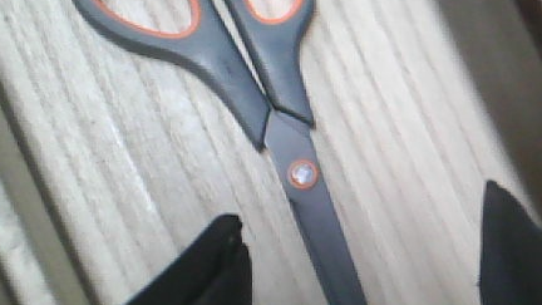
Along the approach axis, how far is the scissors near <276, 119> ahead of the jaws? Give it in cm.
8.2
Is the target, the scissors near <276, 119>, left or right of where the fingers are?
left
